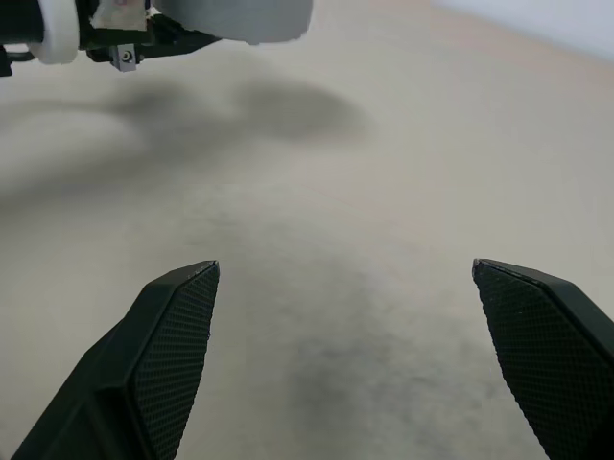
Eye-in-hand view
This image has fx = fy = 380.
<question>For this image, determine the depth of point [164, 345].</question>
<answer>~2.7in</answer>
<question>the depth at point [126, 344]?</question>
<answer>~2.5in</answer>
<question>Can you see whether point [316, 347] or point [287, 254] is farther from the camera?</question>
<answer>point [287, 254]</answer>
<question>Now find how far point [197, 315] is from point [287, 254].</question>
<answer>~4.1in</answer>
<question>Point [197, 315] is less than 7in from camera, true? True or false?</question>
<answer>true</answer>
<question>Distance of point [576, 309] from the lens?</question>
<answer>~2.7in</answer>
